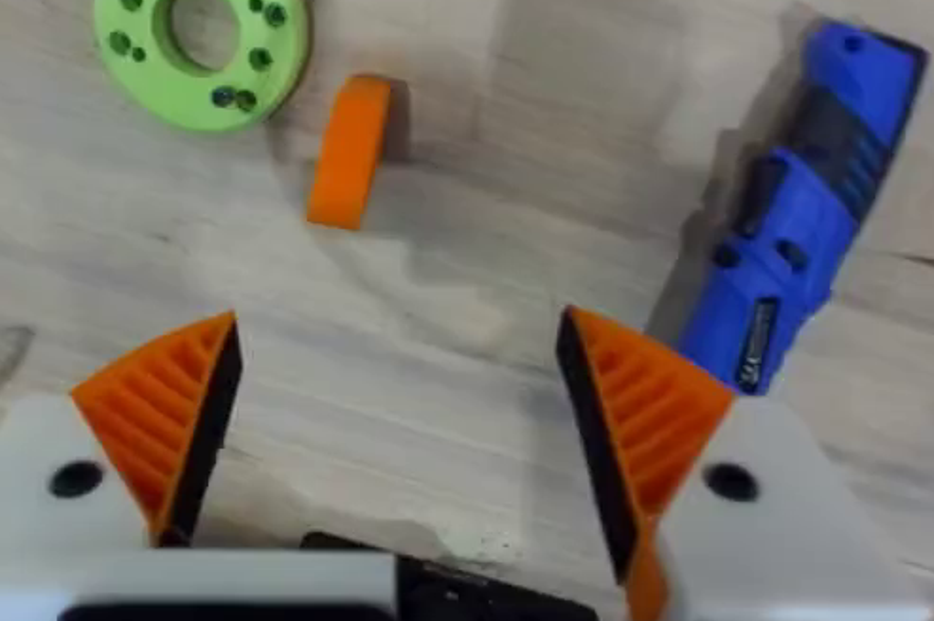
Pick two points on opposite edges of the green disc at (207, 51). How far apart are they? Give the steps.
Real size: about 8.9 cm
Edges: (101, 51), (307, 51)
Apparent size = 307 - 101 = 206 px
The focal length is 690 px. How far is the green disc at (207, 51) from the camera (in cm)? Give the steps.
Depth = focal length * real size / apparent size = 690 * 8.9 / 206 = 29.8 cm
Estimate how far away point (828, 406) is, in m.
0.375
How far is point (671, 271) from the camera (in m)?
0.346
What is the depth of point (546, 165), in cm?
32.7
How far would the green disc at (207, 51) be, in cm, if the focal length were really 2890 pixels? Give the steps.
Depth = focal length * real size / apparent size = 2890 * 8.9 / 206 = 124.9 cm
